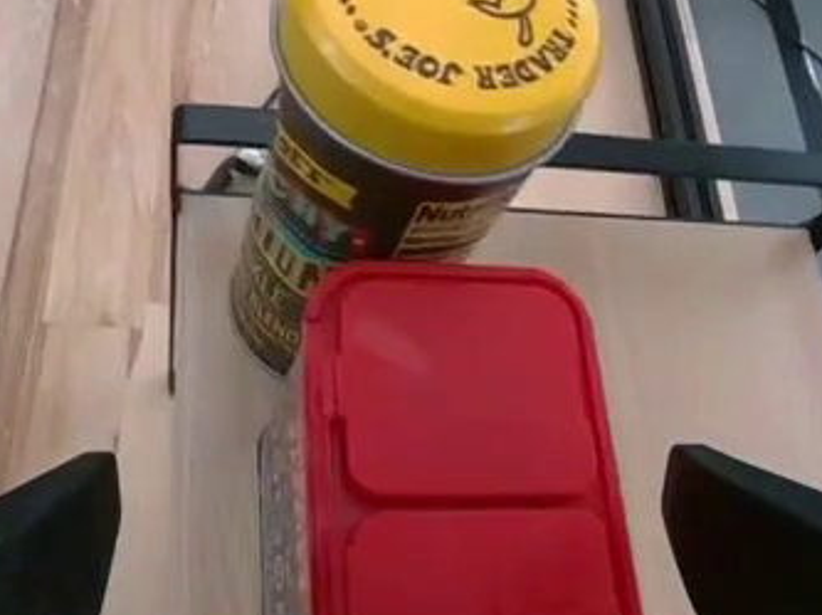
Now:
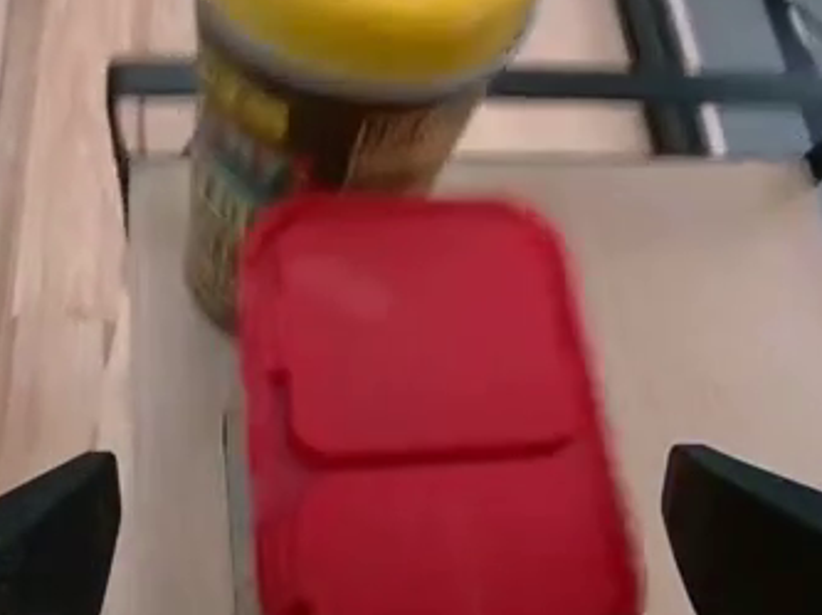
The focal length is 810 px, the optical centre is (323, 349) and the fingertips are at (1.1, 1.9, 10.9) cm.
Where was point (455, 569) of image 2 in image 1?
[484, 602]
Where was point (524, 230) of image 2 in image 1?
[554, 302]
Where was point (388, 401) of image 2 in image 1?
[431, 450]
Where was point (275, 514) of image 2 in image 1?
[329, 545]
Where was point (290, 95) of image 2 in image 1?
[359, 180]
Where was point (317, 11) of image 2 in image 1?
[391, 110]
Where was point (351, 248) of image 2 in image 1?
[403, 311]
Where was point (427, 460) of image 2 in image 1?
[462, 504]
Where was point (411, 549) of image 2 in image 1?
[446, 582]
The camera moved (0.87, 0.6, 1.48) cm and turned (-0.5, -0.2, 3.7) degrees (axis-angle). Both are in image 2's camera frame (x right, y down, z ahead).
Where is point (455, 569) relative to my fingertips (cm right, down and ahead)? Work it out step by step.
In image 1: (484, 602)
Lens distortion: small
Without the rotation = (484, 602) rotated by (0.5, 0.2, -3.7) degrees = (502, 583)
Parallax in x = 502 - 455 = 47 px
Pixels from centre = 502 - 323 = 179 px
Depth = (focal length · move right - pixels from centre · move ahead) / parallax = (810 · 0.87 - 179 · 1.48) / 47 = (704.7 - 264.92) / 47 = 439.78 / 47 = 9.4 cm
Right of the camera = (x - centre x) · depth / focal length = (455 - 323) · 9.4 / 810 = 1.5 cm
Down from the camera = (y - centre y) · depth / focal length = (569 - 349) · 9.4 / 810 = 2.6 cm
Offset = (right, down, depth) - fingertips = (1.5, 2.6, 9.4) - (1.1, 1.9, 10.9) = (0.4, 0.7, -1.5) cm
Would the fingertips close on that exact spot? yes
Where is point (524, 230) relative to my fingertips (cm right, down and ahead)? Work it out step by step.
In image 1: (554, 302)
Lens distortion: small
Without the rotation = (554, 302) rotated by (0.5, 0.2, -3.7) degrees = (553, 280)
Parallax in y = 280 - 230 = 50 px
Pixels from centre = 280 - 349 = -69 px
Depth = (focal length · move down - pixels from centre · move ahead) / parallax = (810 · 0.6 - (-69) · 1.48) / 50 = (486 - (-102.12)) / 50 = 588.12 / 50 = 11.8 cm
Right of the camera = (x - centre x) · depth / focal length = (524 - 323) · 11.8 / 810 = 2.9 cm
Down from the camera = (y - centre y) · depth / focal length = (230 - 349) · 11.8 / 810 = -1.7 cm
Offset = (right, down, depth) - fingertips = (2.9, -1.7, 11.8) - (1.1, 1.9, 10.9) = (1.8, -3.6, 0.9) cm
Would the fingertips close on that exact spot? no
